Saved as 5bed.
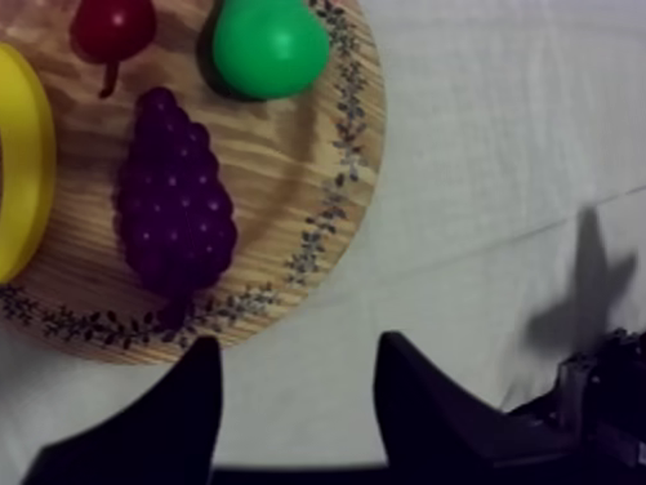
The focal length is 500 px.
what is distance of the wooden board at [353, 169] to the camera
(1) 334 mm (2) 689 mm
1
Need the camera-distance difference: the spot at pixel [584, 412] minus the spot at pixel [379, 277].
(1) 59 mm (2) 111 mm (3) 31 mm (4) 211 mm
1
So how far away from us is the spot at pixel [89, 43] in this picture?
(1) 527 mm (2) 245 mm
2
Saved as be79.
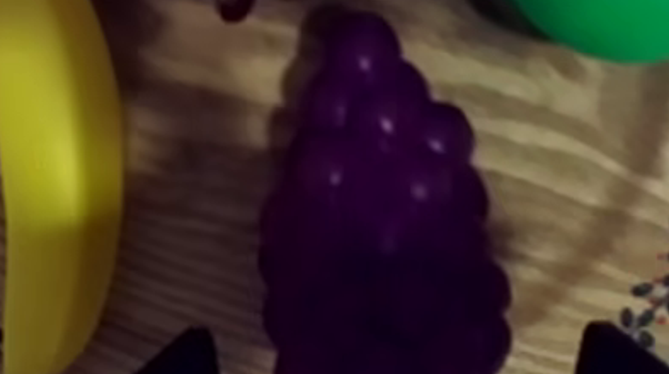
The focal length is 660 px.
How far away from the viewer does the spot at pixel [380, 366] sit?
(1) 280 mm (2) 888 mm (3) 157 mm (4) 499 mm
3
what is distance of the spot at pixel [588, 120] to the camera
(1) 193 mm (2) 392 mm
1
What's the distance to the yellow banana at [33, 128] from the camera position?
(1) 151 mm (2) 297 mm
1
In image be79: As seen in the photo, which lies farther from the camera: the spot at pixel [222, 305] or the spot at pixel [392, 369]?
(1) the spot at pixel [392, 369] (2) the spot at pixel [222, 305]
2
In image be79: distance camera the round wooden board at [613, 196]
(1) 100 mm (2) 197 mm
2
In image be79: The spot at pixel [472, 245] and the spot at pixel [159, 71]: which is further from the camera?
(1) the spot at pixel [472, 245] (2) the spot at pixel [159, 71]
2
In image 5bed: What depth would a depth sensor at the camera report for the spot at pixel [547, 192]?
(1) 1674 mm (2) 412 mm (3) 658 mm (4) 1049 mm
2
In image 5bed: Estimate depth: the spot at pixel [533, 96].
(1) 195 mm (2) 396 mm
2
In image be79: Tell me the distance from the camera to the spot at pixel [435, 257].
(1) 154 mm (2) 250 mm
1
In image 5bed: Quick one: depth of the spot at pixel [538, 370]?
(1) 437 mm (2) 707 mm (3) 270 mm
1
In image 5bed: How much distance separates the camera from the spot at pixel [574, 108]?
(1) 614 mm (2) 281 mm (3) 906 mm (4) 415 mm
4
